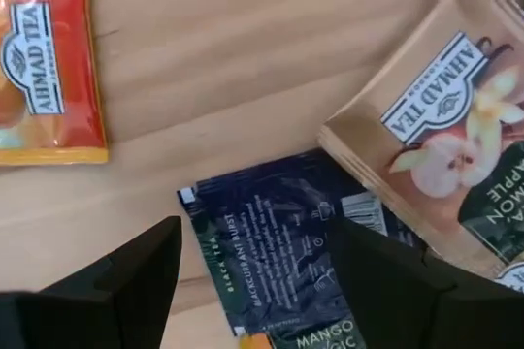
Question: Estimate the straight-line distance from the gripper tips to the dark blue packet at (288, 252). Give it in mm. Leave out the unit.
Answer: 13

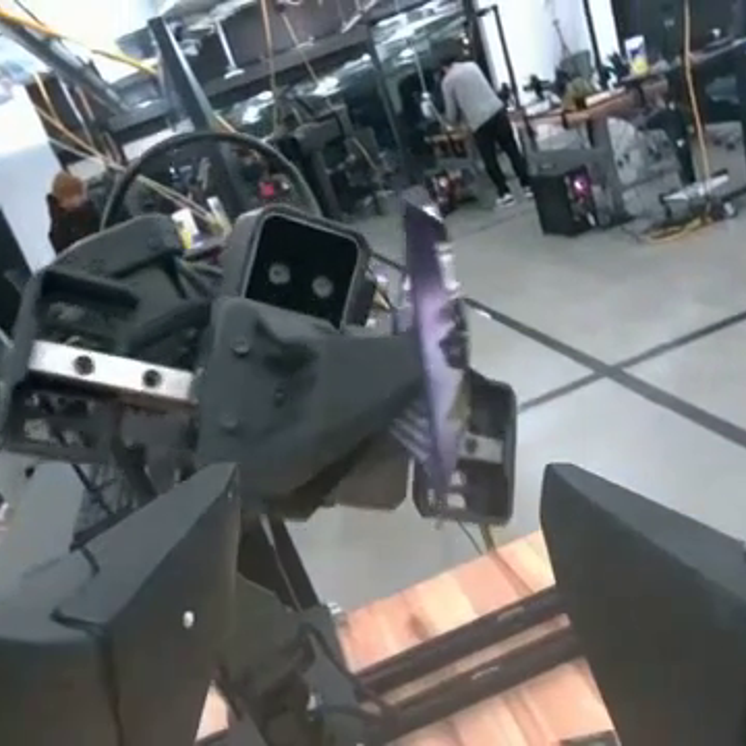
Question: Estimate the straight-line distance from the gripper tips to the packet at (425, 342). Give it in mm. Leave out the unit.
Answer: 46

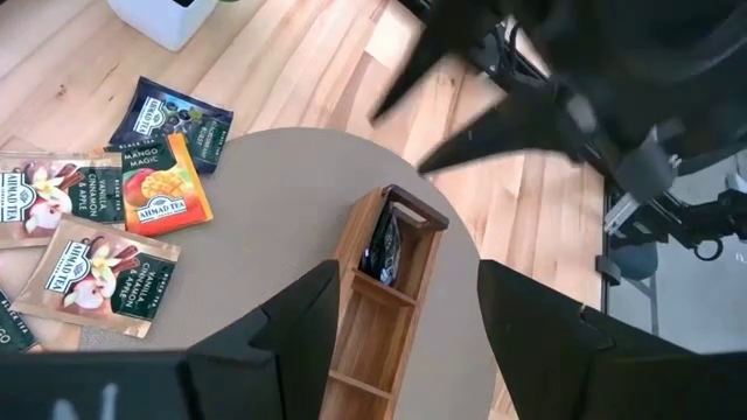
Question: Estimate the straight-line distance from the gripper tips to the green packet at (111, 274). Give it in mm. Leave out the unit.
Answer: 243

